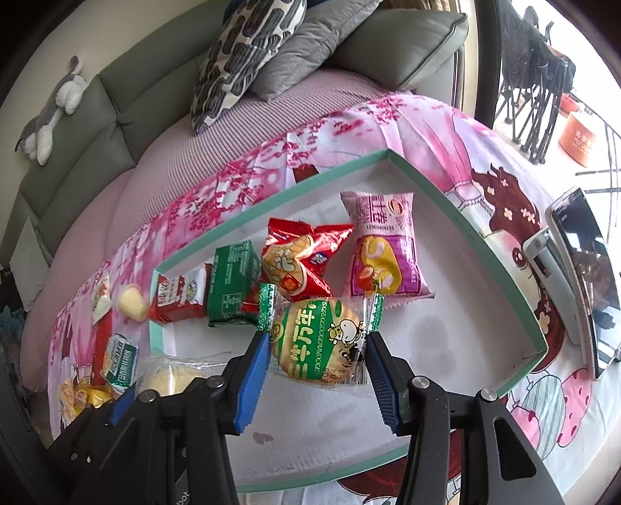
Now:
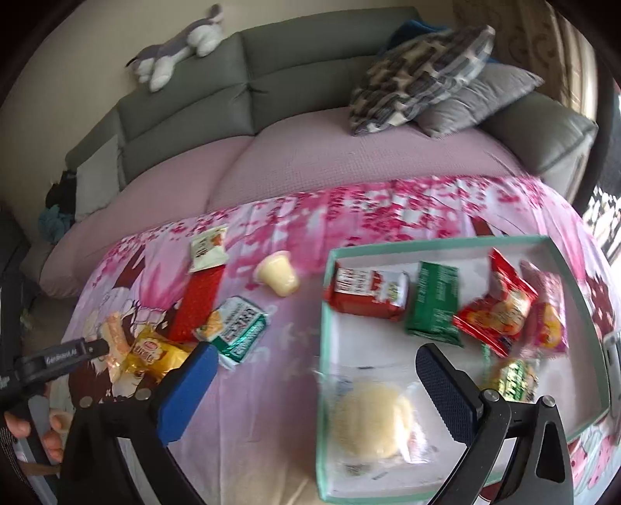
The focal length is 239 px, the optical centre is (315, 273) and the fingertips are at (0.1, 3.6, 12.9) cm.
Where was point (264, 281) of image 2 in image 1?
[127, 314]
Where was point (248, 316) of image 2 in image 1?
[120, 348]
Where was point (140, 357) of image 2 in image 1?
[78, 406]
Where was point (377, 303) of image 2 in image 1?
[181, 307]
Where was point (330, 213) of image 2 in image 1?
[169, 228]
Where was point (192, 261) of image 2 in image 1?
[92, 315]
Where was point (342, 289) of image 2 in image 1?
[160, 302]
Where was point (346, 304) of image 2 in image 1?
[169, 314]
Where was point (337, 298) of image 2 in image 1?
[160, 312]
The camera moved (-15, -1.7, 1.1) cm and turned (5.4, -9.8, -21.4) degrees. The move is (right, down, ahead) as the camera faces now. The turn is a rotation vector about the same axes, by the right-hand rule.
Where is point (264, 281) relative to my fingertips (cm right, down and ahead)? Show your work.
Match in image 1: (127, 314)
Lens distortion: too large to triangulate
Depth ≈ 25.3 cm
Right of the camera = (x - centre x) * depth / focal length = (264 - 315) * 25.3 / 239 = -5.4 cm
Down from the camera = (y - centre y) * depth / focal length = (281 - 273) * 25.3 / 239 = 0.8 cm
Offset = (right, down, depth) - fingertips = (-5.4, 0.8, 25.3) - (0.1, 3.6, 12.9) = (-5.5, -2.8, 12.4) cm
Between the fingers? no
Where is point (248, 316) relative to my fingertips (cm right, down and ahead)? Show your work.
Match in image 1: (120, 348)
Lens distortion: too large to triangulate
Depth ≈ 22.3 cm
Right of the camera ≈ -6.4 cm
Down from the camera ≈ 4.1 cm
Offset = (right, down, depth) - fingertips = (-6.4, 4.1, 22.3) - (0.1, 3.6, 12.9) = (-6.5, 0.5, 9.4) cm
Between the fingers? no
